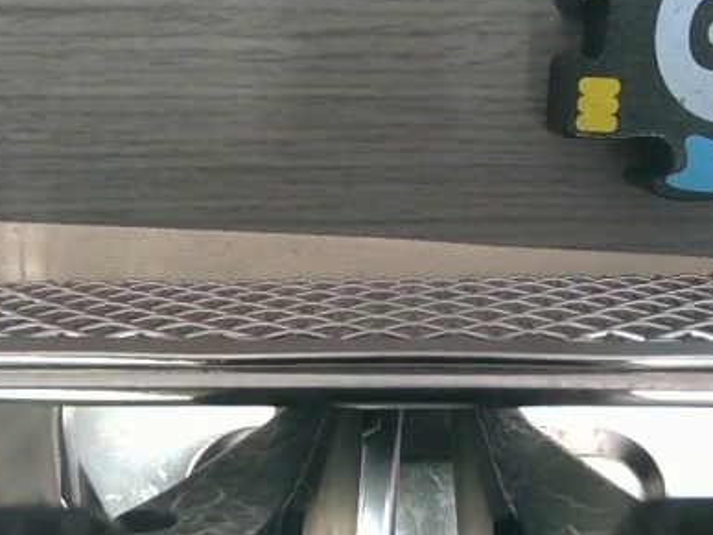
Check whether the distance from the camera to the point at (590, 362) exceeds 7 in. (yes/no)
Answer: No
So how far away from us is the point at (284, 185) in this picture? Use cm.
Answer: The distance from the camera to the point at (284, 185) is 15.1 cm.
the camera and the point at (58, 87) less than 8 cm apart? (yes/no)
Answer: No
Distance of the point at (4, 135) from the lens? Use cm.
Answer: The estimated depth of the point at (4, 135) from the camera is 15.2 cm.
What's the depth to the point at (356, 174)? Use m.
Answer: The point at (356, 174) lies at roughly 0.149 m from the camera.
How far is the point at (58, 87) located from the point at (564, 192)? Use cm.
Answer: Measured in 3D, the distance from the point at (58, 87) to the point at (564, 192) is 9.5 cm.
